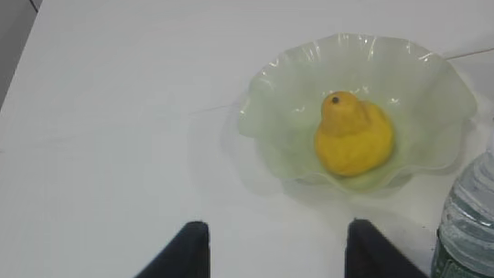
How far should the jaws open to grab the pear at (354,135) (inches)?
2.7
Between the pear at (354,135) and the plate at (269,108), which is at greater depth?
plate
